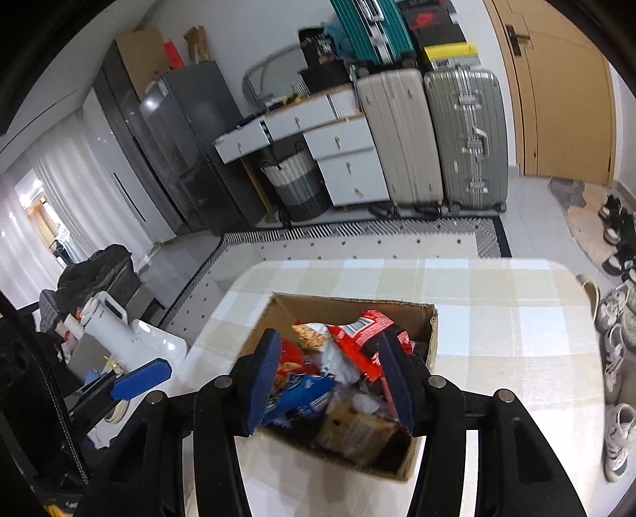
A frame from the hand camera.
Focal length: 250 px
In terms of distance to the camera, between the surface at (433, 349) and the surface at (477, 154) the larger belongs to the surface at (477, 154).
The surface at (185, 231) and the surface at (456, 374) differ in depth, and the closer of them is the surface at (456, 374).
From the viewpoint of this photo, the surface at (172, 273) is 81 in away.
